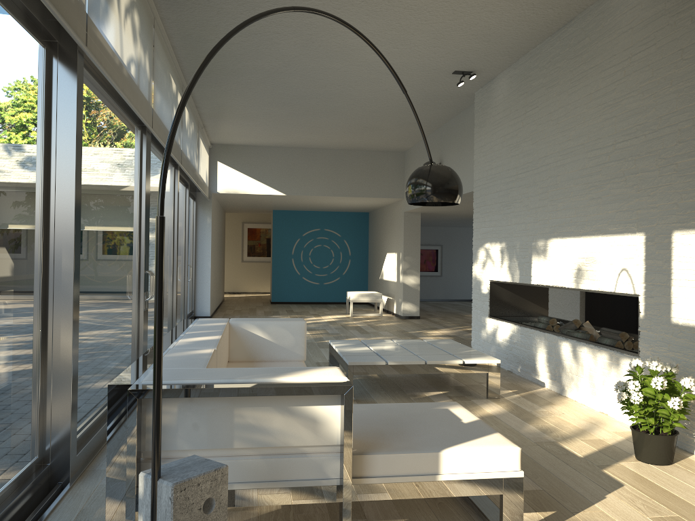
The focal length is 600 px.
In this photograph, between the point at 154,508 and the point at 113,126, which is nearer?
the point at 154,508

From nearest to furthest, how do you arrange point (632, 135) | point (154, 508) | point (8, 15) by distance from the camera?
point (154, 508) → point (8, 15) → point (632, 135)

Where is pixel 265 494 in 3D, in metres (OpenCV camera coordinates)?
(-0.30, 0.88, 2.18)

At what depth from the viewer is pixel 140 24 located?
4245 mm

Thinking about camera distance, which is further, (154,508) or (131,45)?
(131,45)

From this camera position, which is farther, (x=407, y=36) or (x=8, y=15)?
(x=407, y=36)

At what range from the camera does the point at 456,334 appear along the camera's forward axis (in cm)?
879

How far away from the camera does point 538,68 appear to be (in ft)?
17.8

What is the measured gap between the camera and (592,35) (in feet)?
14.9

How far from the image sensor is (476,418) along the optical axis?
276 cm

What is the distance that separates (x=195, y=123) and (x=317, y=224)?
6.39 m

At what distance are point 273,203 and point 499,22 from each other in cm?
803

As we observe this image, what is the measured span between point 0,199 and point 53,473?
4.40ft

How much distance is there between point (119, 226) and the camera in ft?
13.1

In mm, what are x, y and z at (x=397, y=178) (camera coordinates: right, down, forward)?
(909, -1361, 10965)

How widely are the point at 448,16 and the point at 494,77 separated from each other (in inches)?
69.6

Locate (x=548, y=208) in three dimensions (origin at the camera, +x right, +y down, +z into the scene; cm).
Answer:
(174, -38, 520)

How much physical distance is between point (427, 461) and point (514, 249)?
3917mm

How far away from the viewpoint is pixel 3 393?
240 cm

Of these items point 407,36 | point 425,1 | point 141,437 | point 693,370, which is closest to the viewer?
point 141,437

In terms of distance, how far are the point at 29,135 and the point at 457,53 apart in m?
4.14

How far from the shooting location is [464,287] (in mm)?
15849

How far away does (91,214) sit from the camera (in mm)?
3301
